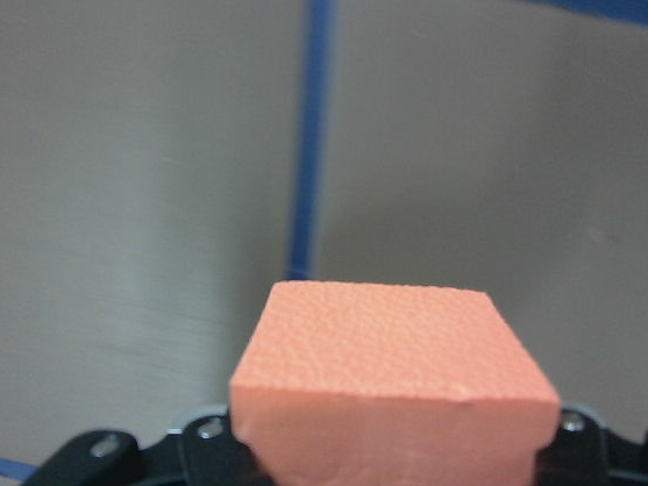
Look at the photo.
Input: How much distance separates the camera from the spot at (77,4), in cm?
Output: Roughly 20.0 cm.
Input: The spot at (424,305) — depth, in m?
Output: Roughly 0.137 m.
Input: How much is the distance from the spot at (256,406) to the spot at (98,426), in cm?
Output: Roughly 17.4 cm.
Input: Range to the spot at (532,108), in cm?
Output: Roughly 19.6 cm.
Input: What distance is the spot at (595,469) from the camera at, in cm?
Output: Roughly 9.5 cm.
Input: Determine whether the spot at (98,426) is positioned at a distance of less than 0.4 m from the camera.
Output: Yep.
